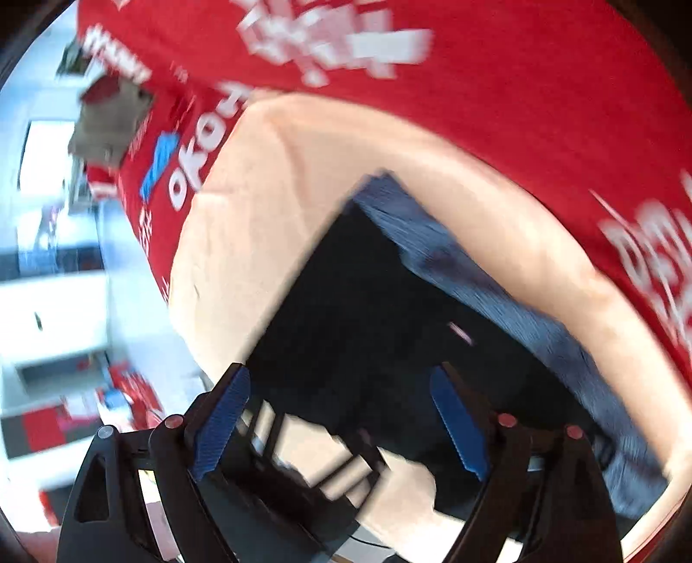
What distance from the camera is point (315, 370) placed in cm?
21.1

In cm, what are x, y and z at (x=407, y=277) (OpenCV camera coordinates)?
(5.9, -1.5, 22.8)

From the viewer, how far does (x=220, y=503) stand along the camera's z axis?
0.097 metres

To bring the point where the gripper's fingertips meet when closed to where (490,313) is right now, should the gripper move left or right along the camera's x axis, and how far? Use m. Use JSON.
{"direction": "right", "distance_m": 0.129}

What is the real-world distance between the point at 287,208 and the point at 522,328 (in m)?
0.281

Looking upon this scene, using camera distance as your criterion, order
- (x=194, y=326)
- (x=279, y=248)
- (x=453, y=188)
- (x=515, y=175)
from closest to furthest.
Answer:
(x=515, y=175)
(x=453, y=188)
(x=279, y=248)
(x=194, y=326)

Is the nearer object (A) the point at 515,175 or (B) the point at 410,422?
(A) the point at 515,175

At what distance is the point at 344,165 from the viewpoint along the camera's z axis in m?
0.269

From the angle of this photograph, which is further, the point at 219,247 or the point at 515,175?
the point at 219,247

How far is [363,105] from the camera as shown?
0.242 m

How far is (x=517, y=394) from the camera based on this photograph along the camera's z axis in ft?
0.650

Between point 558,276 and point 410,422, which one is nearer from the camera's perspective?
point 558,276

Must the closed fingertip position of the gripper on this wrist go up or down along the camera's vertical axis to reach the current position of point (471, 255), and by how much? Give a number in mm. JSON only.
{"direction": "up", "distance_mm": 73}

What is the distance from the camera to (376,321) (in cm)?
22.8

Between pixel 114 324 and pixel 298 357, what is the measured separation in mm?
2842

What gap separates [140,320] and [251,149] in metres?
1.880

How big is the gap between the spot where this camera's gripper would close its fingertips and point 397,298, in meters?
0.115

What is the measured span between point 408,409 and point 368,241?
162 mm

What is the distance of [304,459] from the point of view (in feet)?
1.070

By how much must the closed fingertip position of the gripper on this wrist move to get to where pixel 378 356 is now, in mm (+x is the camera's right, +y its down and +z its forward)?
(34, 18, 102)

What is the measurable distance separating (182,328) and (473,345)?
46.5cm

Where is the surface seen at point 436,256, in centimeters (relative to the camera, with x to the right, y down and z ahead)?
(8.2, -3.3, 21.6)

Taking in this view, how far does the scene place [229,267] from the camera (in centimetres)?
35.4

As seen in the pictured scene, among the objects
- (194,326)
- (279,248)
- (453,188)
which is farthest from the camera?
(194,326)

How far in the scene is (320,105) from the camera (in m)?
0.272

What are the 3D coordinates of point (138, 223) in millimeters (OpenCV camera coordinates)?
(-586, -207, 596)

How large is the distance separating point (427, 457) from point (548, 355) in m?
0.159
